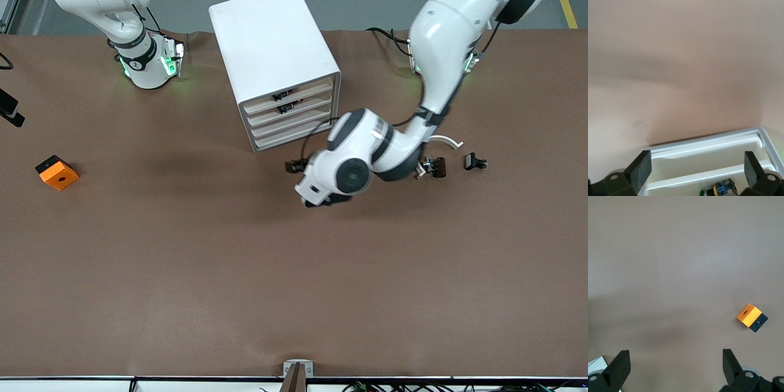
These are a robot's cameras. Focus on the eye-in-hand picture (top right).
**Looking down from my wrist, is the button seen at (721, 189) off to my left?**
no

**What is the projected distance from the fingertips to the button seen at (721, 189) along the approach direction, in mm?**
about 153mm

